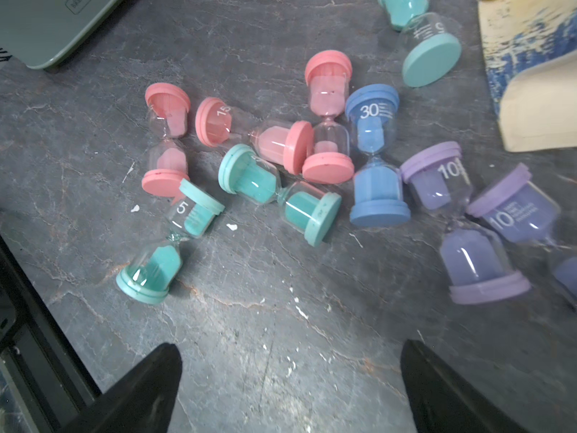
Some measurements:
Input: Compute the norm of the vector from the spot at pixel (403, 145) to the spot at pixel (195, 204). Answer in centimetres.
Output: About 19.1 cm, straight-line.
Input: Depth check: which is nearer the camera, the spot at pixel (195, 204) or the spot at pixel (34, 136)?
Output: The spot at pixel (195, 204) is closer to the camera.
Input: Which is closer: the spot at pixel (403, 145), the spot at pixel (486, 390)?
Output: It looks like the spot at pixel (486, 390) is nearer.
Input: How far does the spot at pixel (339, 321) lie from the point of view of this shot, in centimetres?
Output: Estimated at 19.8 cm.
Input: Estimate the distance from the camera to the spot at pixel (363, 153). Answer in centimetres.
Output: About 21.0 cm.
Input: What's the straight distance from the spot at pixel (486, 390) over to the spot at pixel (339, 321), in centimetres?
Output: ~10.6 cm
